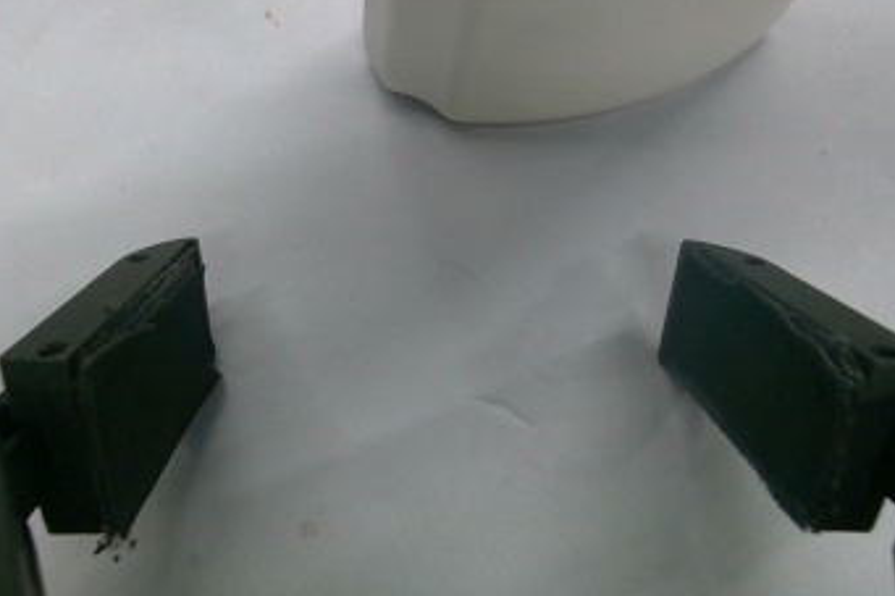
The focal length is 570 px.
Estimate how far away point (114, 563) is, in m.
0.085
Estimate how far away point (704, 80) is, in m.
0.128
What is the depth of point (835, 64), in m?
0.131
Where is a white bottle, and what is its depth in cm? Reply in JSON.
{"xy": [565, 32], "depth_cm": 10.0}
